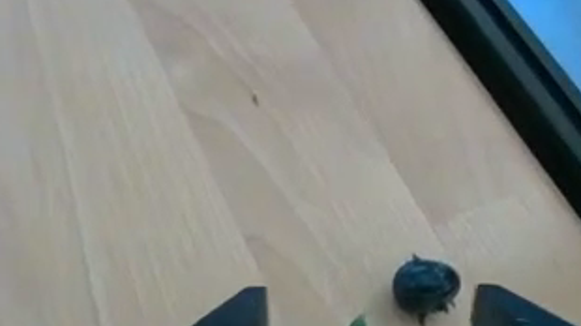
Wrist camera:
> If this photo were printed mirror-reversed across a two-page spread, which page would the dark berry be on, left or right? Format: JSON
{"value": "left"}
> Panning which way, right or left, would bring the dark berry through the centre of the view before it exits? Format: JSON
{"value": "right"}
